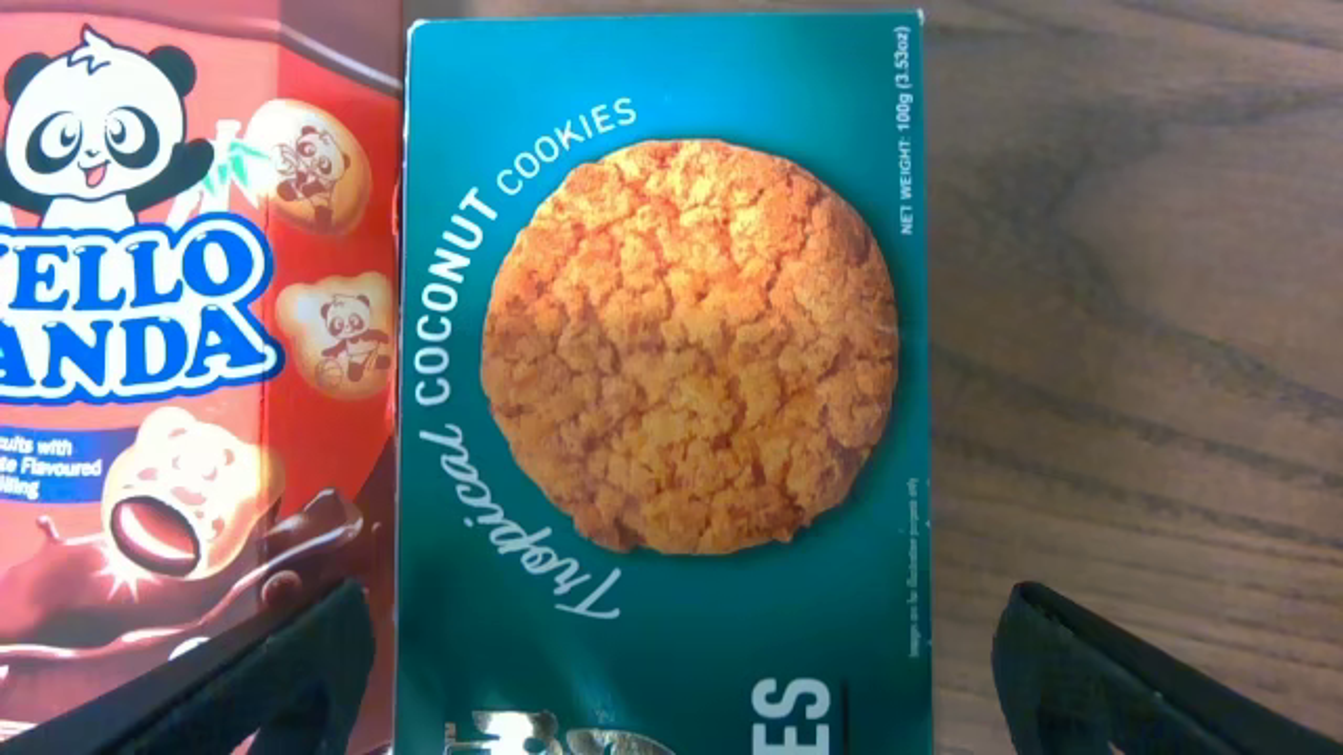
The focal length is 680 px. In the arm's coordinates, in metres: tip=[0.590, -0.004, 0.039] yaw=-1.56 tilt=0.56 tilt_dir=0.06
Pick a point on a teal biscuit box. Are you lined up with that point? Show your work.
Teal biscuit box: at (664, 542)
Where the gripper would land: (669, 618)
Gap right in the image: about -0.001 m
Gap up in the image: about 0.010 m
Image right, in the arm's axes = (cos(yaw), sin(yaw)) = (cos(-1.56), sin(-1.56)) = (0.011, -1.000)
Image up, in the arm's axes = (-sin(yaw), cos(yaw)) = (1.000, 0.011)
Move = gap right * image right + gap up * image up = -0.001 * (0.011, -1.000) + 0.010 * (1.000, 0.011) = (0.010, 0.001) m
New position = tip + move = (0.590, -0.004) + (0.010, 0.001) = (0.600, -0.003) m
Length of the move = sqrt(0.010^2 + 0.001^2) = 0.010 m
Lined up (within 0.02 m)? 0.010 < 0.02, so yes
